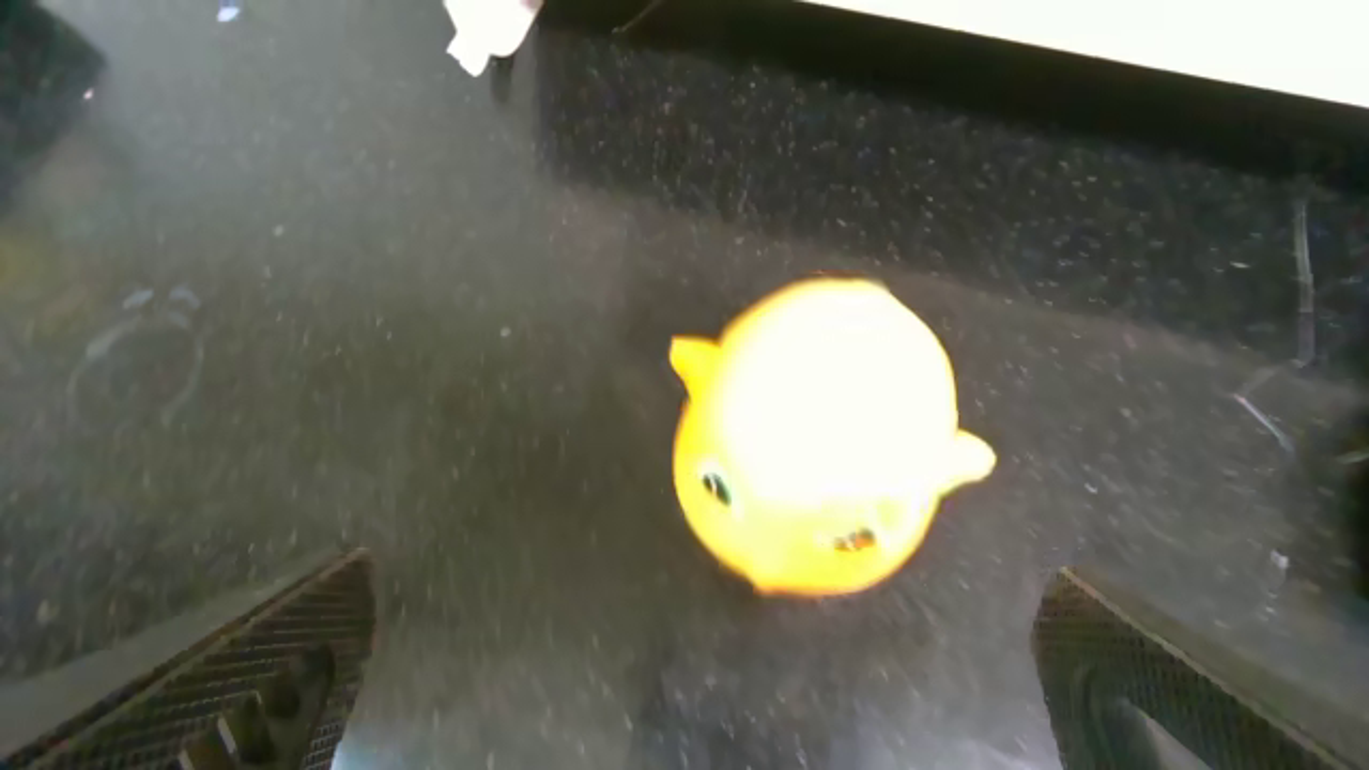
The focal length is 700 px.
Q1. Looking at the picture, what's the actual width of the orange round toy? Tell me briefly.
A1. The physical width of the orange round toy comes out to 7 cm.

Q2. Please tell me the depth of the orange round toy as seen from the camera. Tell me briefly.
A2. The orange round toy appears at a camera distance of 14 cm.

